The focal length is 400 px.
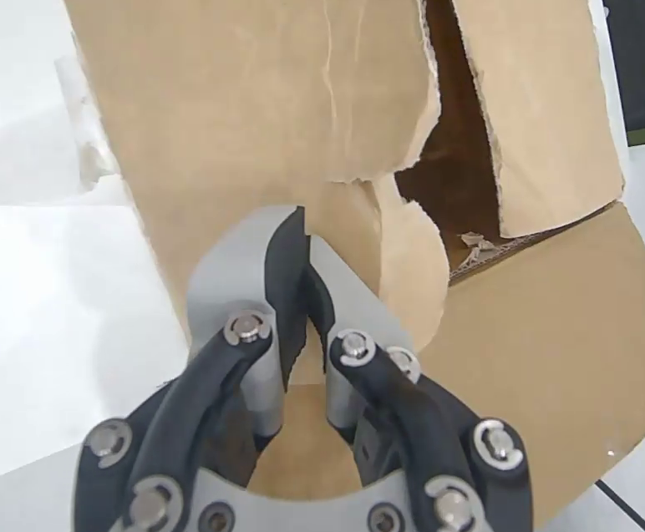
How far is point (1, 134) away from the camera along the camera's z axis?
0.25 meters

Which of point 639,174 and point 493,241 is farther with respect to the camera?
point 639,174

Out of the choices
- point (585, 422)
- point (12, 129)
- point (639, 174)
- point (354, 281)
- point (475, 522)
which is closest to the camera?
point (475, 522)

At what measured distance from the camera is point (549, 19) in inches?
9.36

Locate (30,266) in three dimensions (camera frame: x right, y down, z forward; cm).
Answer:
(-20.7, 0.1, 26.9)

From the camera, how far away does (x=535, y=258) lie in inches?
9.56

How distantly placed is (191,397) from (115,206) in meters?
0.26

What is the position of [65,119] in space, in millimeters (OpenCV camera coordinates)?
(-185, -105, 269)

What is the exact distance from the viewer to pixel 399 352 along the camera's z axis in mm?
93

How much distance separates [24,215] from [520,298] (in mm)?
329

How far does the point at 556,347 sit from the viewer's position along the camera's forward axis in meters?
0.23

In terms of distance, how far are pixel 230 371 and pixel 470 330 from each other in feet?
0.55

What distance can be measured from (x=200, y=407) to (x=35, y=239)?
0.27 m

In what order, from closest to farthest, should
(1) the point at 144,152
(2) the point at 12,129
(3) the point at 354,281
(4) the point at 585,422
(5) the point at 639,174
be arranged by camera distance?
1. (3) the point at 354,281
2. (1) the point at 144,152
3. (4) the point at 585,422
4. (2) the point at 12,129
5. (5) the point at 639,174

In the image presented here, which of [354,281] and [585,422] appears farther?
[585,422]

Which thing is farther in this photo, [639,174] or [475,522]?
[639,174]

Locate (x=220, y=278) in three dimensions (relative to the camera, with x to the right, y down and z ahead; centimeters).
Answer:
(-2.5, 0.3, 9.8)

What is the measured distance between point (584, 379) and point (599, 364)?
1.6 centimetres

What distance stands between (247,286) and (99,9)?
13.1 centimetres

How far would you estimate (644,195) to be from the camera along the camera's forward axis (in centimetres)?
164.8

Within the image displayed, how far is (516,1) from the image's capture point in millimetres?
224

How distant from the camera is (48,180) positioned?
269mm

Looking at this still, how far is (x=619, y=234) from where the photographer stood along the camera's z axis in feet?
0.89
